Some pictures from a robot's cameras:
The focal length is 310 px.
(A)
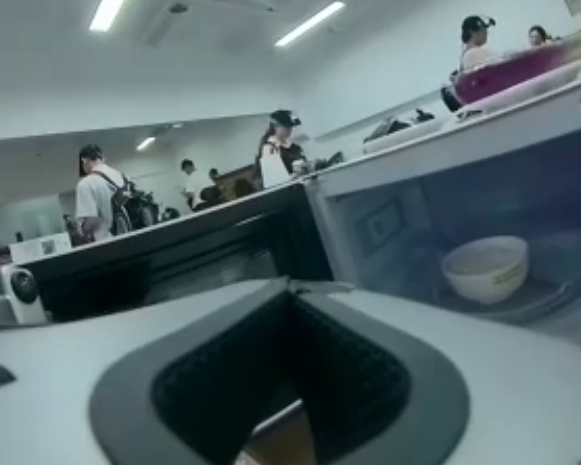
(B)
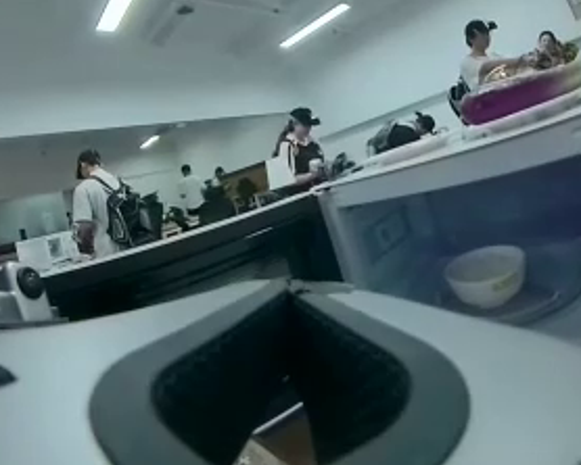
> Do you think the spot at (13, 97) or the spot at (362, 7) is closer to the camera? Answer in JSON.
{"value": "spot at (13, 97)"}
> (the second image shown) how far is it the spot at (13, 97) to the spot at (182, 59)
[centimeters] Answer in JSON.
{"value_cm": 241}
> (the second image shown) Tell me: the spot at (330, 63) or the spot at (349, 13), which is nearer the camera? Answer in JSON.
{"value": "spot at (349, 13)"}
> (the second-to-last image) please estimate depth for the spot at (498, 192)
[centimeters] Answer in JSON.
{"value_cm": 48}
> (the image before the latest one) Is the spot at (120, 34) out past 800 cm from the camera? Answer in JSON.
{"value": false}
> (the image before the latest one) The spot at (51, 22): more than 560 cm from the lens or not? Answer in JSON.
{"value": false}
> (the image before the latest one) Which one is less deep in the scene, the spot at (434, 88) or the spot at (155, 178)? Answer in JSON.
{"value": "spot at (434, 88)"}
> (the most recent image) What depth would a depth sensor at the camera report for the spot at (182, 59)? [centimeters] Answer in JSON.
{"value_cm": 406}
